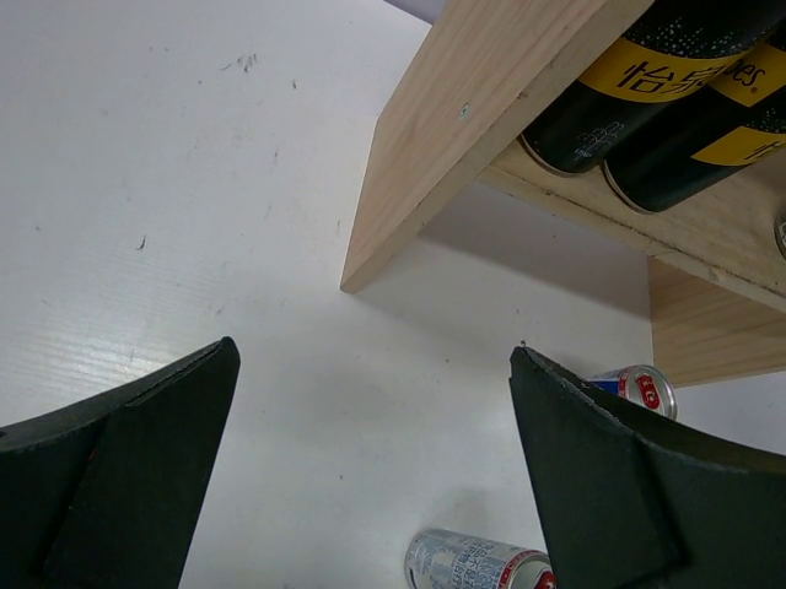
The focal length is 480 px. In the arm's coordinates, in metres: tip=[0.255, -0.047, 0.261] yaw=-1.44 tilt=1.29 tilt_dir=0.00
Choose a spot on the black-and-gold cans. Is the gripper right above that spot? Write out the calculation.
Black-and-gold cans: pixel (614, 98)
Going straight down, the gripper lands at: (249, 431)
Gap right in the picture ≈ 0.103 m
Gap up in the picture ≈ 0.124 m
Picture right, in the arm's axes = (cos(yaw), sin(yaw)) = (cos(-1.44), sin(-1.44)) = (0.130, -0.991)
Picture up, in the arm's axes = (-sin(yaw), cos(yaw)) = (0.991, 0.130)
Move = gap right × picture right + gap up × picture up = 0.103 × (0.130, -0.991) + 0.124 × (0.991, 0.130) = (0.136, -0.086) m
New position = tip + move = (0.255, -0.047) + (0.136, -0.086) = (0.391, -0.133) m
Length of the move = √(0.136² + (-0.086)²) = 0.161 m
Lined up (within 0.02 m)? 0.161 ≥ 0.02, so no
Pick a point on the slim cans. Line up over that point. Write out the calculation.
Slim cans: pixel (479, 567)
Going straight down, the gripper lands at: (249, 431)
Gap right in the picture ≈ 0.135 m
Gap up in the picture ≈ -0.085 m
Picture right, in the arm's axes = (cos(yaw), sin(yaw)) = (cos(-1.44), sin(-1.44)) = (0.130, -0.991)
Picture up, in the arm's axes = (-sin(yaw), cos(yaw)) = (0.991, 0.130)
Move = gap right × picture right + gap up × picture up = 0.135 × (0.130, -0.991) + (-0.085) × (0.991, 0.130) = (-0.067, -0.145) m
New position = tip + move = (0.255, -0.047) + (-0.067, -0.145) = (0.188, -0.192) m
Length of the move = √((-0.067)² + (-0.145)²) = 0.160 m
Lined up before the move (within 0.02 m)? 0.160 ≥ 0.02, so no
